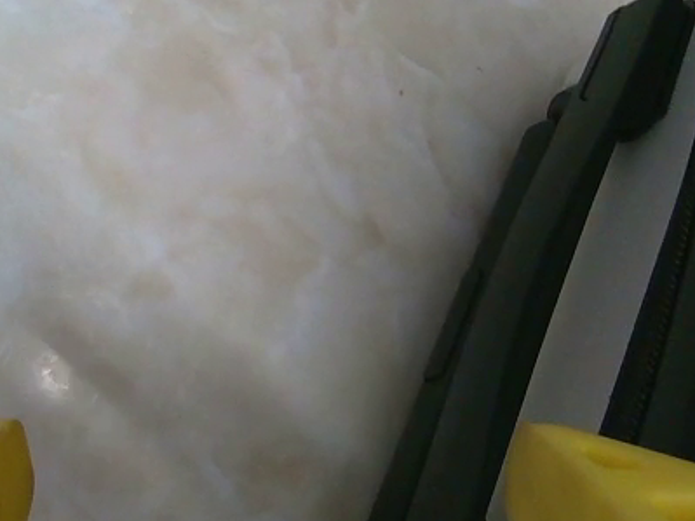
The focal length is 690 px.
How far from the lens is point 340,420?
0.753ft

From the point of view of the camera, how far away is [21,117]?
0.19 meters

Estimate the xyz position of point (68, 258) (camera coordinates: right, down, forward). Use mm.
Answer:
(-81, 0, 193)

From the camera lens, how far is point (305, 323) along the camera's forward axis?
0.23 metres

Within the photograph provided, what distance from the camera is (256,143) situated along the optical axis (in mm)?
224

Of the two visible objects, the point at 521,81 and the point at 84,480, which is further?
the point at 521,81

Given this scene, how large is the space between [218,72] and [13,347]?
0.350 feet

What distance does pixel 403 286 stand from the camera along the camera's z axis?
0.24 meters

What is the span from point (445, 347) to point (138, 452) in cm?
10.1

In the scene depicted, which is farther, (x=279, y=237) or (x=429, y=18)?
(x=429, y=18)

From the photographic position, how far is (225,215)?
217 mm

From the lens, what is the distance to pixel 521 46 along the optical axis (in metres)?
0.28

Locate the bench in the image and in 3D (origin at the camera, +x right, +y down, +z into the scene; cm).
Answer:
(157, 133), at (-6.0, -4.0, 20.9)

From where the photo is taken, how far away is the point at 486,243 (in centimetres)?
23.9

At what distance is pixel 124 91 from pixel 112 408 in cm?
9.6

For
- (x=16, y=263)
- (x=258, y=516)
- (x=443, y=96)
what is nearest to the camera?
(x=16, y=263)

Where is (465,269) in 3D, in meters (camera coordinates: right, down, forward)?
(0.042, 0.003, 0.257)

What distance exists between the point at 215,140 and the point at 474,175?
10.1cm
